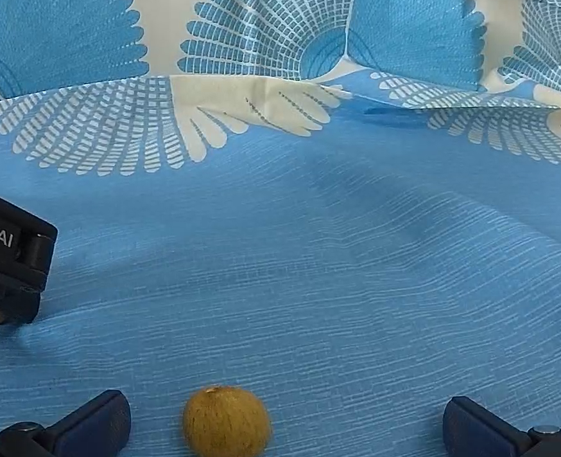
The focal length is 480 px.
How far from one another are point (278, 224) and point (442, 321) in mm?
86

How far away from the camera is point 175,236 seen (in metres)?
0.21

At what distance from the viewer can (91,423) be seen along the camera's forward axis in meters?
0.10

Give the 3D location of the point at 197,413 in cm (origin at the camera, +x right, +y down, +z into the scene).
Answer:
(-2.3, 5.1, 12.5)

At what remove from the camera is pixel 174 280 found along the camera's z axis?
0.19 m

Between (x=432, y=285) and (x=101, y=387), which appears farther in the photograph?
(x=432, y=285)

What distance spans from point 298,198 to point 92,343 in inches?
4.76

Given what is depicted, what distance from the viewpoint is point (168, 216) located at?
22.7 centimetres

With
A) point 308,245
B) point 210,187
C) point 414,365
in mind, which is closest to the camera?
point 414,365

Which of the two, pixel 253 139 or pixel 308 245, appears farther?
pixel 253 139

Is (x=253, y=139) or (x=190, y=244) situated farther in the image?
(x=253, y=139)

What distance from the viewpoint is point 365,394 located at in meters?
0.15

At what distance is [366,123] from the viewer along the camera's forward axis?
32.6 cm

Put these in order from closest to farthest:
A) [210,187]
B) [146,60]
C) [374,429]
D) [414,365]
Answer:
[374,429] < [414,365] < [210,187] < [146,60]

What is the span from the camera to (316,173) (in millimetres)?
249

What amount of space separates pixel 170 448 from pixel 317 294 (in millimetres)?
83

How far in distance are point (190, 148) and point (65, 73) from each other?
149 mm

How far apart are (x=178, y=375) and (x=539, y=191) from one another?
0.24 meters

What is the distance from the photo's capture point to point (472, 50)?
37.9 centimetres

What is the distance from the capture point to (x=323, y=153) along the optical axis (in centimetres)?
25.6

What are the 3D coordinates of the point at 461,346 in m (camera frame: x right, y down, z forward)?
(0.066, 0.042, 0.162)

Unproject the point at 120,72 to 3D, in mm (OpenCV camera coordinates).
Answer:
(-124, -125, 352)

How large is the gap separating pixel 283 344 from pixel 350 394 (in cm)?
3.0
